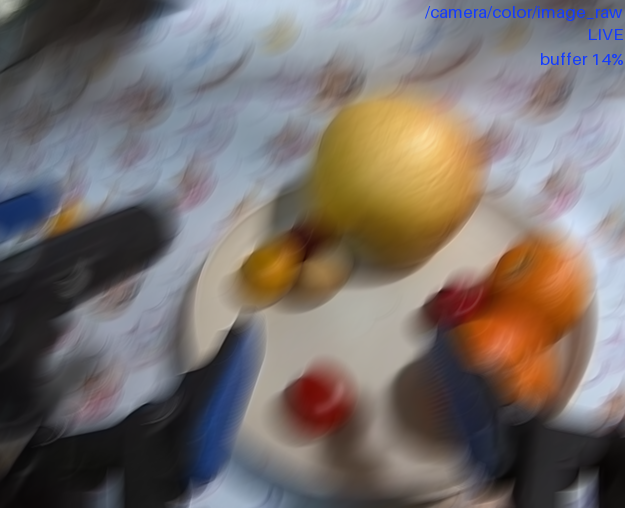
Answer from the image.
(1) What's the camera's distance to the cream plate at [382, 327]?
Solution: 18.9 cm
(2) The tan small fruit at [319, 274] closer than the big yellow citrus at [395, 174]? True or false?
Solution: false
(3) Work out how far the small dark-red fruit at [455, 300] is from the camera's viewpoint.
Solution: 17.0 cm
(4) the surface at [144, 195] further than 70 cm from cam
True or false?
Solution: false
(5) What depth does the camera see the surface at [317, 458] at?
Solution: 13.9 cm
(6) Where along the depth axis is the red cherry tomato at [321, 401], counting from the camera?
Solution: 14.7 cm
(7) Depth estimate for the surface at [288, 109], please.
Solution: 23.6 cm
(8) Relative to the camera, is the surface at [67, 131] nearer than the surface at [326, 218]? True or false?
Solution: false
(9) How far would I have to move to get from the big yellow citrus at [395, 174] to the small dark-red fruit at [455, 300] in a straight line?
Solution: 6.3 cm
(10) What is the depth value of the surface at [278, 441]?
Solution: 14.5 cm
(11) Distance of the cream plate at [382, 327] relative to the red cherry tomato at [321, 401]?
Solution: 5.6 cm
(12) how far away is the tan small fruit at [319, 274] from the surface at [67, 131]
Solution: 25.2 cm
